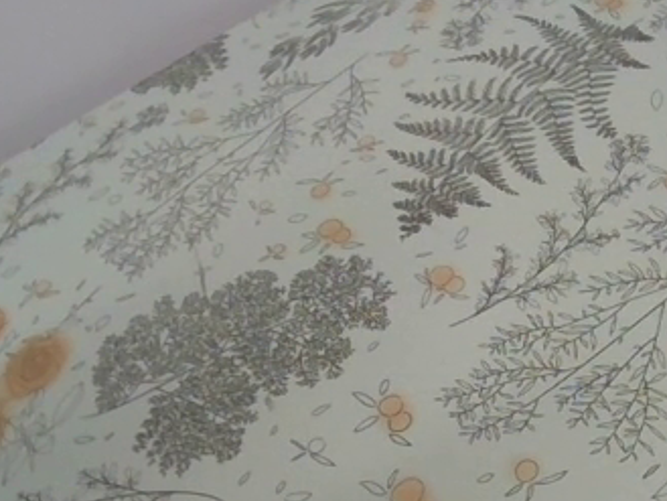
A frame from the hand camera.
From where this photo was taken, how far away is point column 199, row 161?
around 446 millimetres
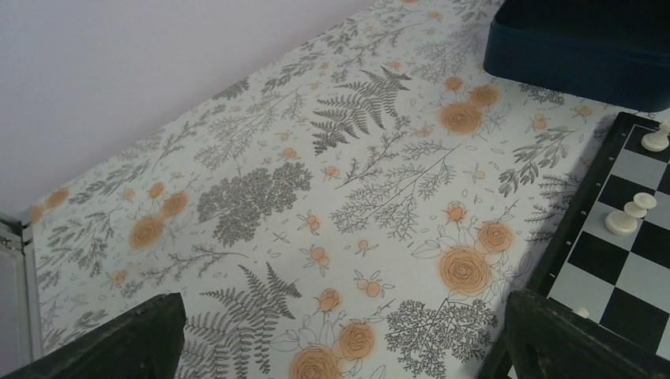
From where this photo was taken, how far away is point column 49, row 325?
around 330 millimetres
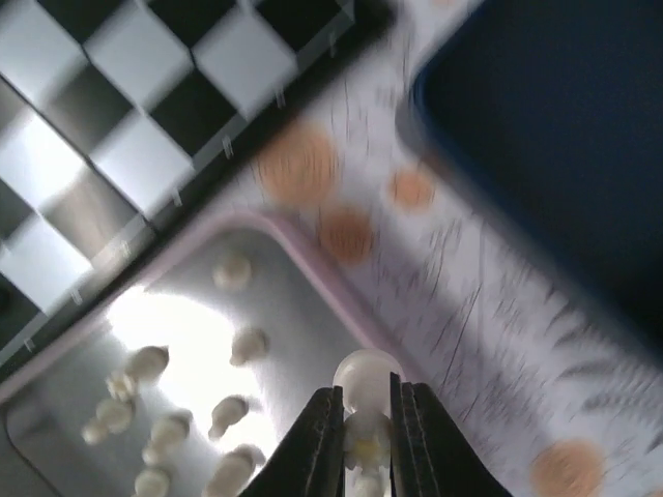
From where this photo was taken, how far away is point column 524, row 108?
around 206 millimetres
